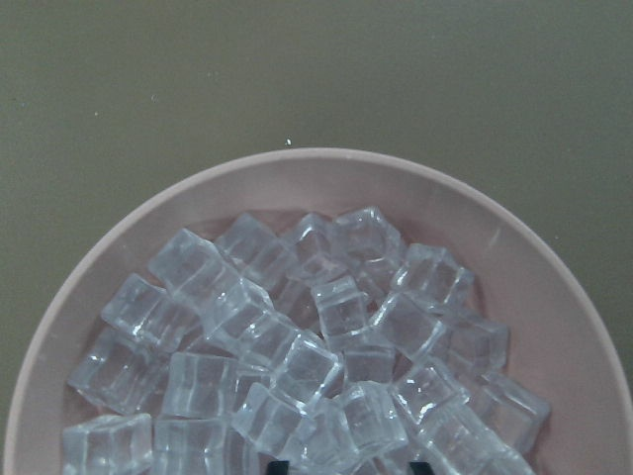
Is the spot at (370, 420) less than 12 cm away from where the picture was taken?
No.
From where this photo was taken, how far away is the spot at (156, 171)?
About 25.3 cm.
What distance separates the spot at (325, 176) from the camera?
About 16.8 cm.
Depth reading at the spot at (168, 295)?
About 17.3 cm.
